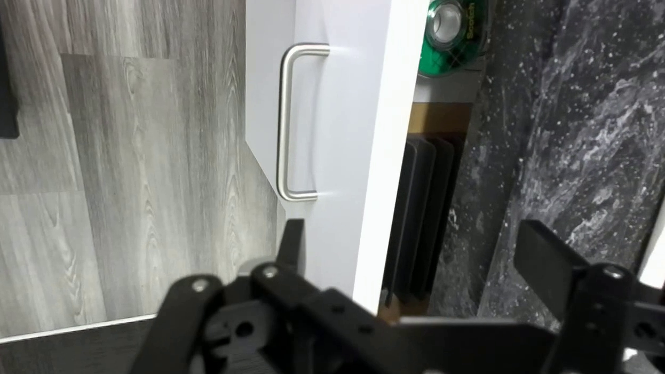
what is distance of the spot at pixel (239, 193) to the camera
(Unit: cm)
The image puts the spot at pixel (239, 193) at a depth of 101.2 cm.
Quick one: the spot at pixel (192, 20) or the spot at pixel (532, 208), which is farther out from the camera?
Between the spot at pixel (532, 208) and the spot at pixel (192, 20), the greater distance from the camera belongs to the spot at pixel (192, 20).
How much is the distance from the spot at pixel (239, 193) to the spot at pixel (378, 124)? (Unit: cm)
The spot at pixel (239, 193) and the spot at pixel (378, 124) are 84.6 cm apart.
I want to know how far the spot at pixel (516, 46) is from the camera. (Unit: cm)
The estimated depth of the spot at pixel (516, 46) from the camera is 17.3 cm.
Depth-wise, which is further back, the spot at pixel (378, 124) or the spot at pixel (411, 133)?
Comparing the spot at pixel (411, 133) and the spot at pixel (378, 124), the more distant object is the spot at pixel (411, 133).
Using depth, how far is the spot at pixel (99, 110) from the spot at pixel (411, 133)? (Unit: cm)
The distance from the spot at pixel (99, 110) to the spot at pixel (411, 133) is 75.8 cm.
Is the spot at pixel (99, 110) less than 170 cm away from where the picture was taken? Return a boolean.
true
